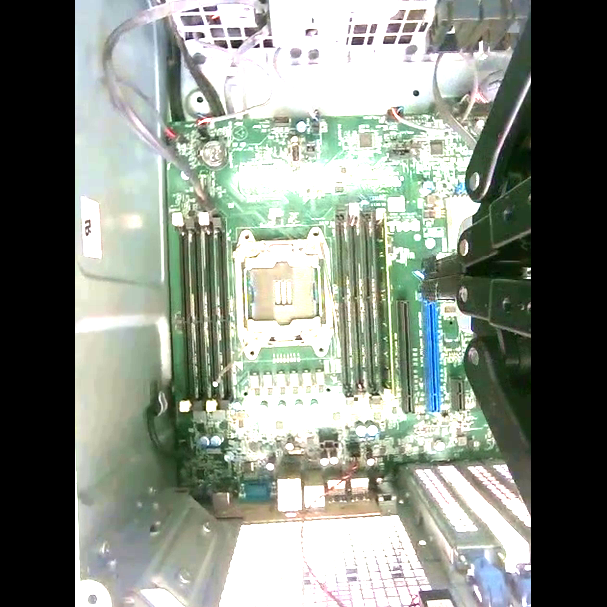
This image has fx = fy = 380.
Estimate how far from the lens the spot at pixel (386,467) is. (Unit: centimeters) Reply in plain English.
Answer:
It's 30.7 cm away.
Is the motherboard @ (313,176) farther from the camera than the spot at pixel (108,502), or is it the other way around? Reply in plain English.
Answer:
The motherboard @ (313,176) is further away.
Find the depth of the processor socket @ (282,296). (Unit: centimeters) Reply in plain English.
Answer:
I'd estimate 30.5 cm.
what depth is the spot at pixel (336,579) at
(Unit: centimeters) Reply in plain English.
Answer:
20.9 cm.
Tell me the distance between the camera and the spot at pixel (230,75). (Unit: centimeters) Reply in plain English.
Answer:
Estimated at 32.4 cm.
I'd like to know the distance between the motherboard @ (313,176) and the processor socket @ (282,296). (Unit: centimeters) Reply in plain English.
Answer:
10.1 cm
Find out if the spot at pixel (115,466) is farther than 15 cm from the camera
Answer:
Yes
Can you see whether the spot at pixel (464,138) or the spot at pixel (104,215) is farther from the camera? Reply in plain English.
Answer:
I'd go with the spot at pixel (464,138).
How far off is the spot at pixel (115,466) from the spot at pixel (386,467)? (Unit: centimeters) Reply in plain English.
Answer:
About 20.1 cm apart.
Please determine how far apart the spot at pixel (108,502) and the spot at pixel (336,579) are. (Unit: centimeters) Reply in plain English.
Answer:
Roughly 13.2 cm in a straight line.
